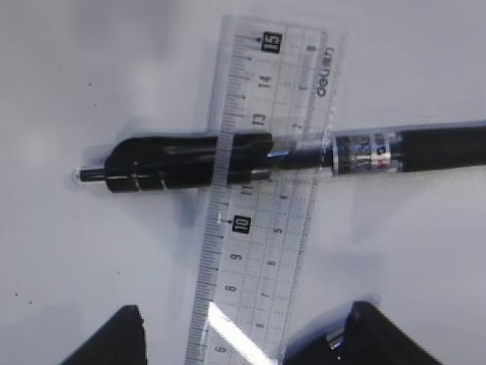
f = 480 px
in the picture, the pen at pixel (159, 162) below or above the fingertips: Above
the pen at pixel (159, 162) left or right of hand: Left
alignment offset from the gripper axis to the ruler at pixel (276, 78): Right: 11 millimeters; up: 53 millimeters
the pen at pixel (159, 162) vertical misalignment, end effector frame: Up: 30 millimeters
